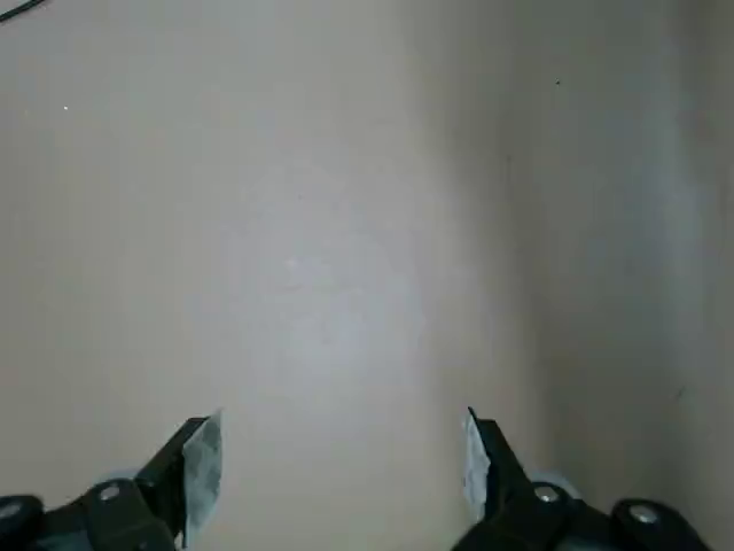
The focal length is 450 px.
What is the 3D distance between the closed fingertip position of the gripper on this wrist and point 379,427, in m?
0.445

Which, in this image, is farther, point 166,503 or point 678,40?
point 678,40

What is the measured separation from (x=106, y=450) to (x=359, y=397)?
0.372m

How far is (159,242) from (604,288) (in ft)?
1.741

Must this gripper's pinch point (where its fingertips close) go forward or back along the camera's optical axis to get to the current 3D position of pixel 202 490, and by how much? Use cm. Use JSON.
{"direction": "back", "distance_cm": 2.5}

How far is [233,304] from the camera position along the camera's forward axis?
552mm

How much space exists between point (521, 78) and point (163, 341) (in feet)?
1.725

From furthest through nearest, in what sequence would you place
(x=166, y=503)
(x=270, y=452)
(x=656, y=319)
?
(x=270, y=452) → (x=656, y=319) → (x=166, y=503)

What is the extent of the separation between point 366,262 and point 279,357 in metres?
0.167

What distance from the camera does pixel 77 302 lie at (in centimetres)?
56.7

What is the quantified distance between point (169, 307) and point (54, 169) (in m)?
0.209

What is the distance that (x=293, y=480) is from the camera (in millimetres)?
609

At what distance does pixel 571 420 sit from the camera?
556 millimetres

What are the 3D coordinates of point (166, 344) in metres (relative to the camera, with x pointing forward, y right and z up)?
(0.572, -0.261, -0.081)

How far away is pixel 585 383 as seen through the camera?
1.780ft

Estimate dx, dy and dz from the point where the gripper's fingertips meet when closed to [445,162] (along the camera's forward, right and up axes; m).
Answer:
(0.336, 0.093, 0.183)

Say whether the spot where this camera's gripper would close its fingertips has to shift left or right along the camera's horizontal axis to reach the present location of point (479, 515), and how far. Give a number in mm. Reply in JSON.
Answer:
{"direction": "right", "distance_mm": 41}

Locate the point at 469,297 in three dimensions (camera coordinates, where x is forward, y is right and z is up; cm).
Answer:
(52.7, 11.9, -1.9)

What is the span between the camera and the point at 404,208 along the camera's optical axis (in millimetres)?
507

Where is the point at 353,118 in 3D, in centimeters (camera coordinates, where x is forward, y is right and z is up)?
(48.7, -1.7, 17.9)

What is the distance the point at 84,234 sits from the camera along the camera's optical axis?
543mm

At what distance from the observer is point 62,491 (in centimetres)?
64.4

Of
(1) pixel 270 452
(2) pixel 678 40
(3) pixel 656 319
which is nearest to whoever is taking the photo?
(2) pixel 678 40

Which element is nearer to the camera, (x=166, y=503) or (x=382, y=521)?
(x=166, y=503)

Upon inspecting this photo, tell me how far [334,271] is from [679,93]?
413 millimetres

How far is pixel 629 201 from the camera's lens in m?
0.487
